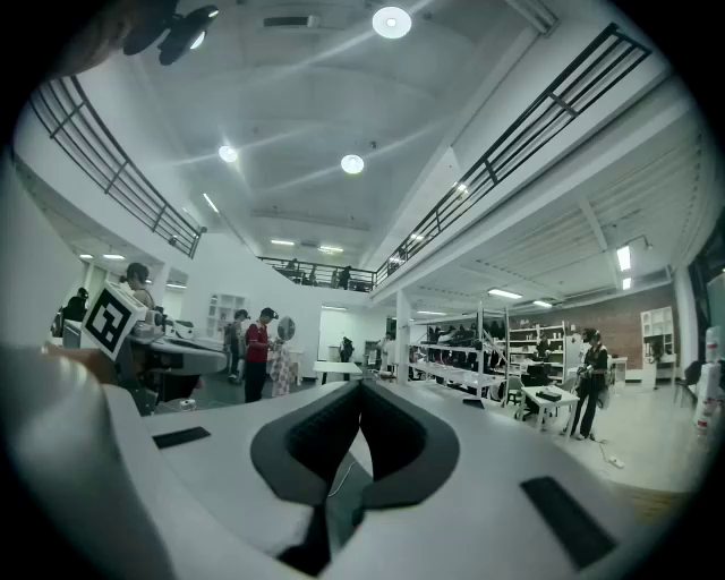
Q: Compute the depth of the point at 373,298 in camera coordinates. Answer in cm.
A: 607.6 cm
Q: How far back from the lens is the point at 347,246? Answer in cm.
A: 839.5 cm
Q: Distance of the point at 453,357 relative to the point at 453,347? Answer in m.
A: 0.933 m
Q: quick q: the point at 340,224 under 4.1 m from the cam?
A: Nope
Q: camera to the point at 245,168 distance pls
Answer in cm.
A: 374.3 cm
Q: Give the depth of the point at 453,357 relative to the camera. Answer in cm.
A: 290.5 cm
